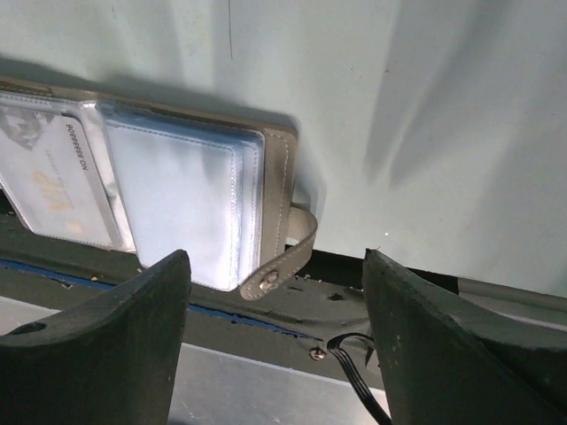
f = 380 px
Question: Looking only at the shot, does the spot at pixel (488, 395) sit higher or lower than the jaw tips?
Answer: Lower

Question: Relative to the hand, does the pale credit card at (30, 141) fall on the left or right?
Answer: Left

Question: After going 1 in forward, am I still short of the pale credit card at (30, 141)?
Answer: Yes

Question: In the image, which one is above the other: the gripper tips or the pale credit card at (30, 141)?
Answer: The pale credit card at (30, 141)

